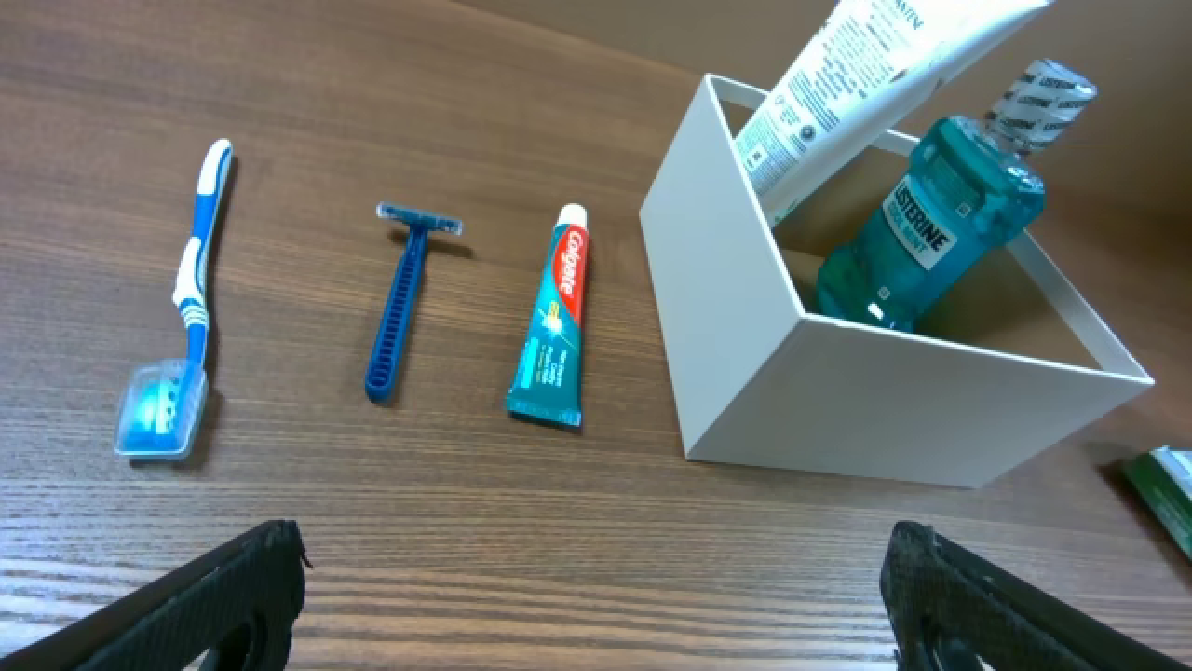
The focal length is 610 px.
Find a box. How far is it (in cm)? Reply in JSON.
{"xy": [812, 392], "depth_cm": 24.8}
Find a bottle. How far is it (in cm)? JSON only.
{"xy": [965, 198], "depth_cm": 30.7}
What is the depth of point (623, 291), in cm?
35.0
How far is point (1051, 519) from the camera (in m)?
0.342
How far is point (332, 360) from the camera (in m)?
0.261
